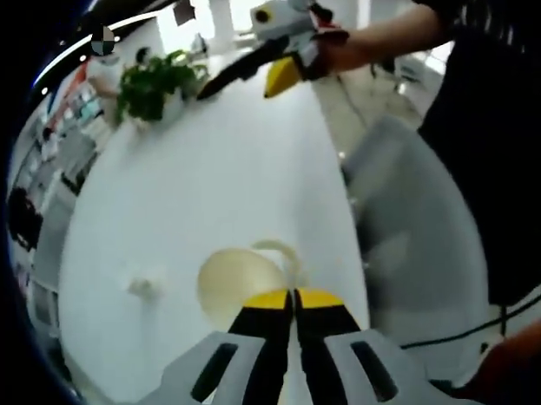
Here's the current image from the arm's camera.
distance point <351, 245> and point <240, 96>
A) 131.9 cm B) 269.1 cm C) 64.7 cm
C) 64.7 cm
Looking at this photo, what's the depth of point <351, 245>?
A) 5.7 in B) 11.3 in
B) 11.3 in
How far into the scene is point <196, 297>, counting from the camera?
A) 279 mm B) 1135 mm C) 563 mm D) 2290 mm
A) 279 mm
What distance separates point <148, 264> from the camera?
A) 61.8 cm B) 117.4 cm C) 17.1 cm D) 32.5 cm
D) 32.5 cm
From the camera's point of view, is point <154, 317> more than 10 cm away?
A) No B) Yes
B) Yes
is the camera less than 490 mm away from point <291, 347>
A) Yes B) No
A) Yes
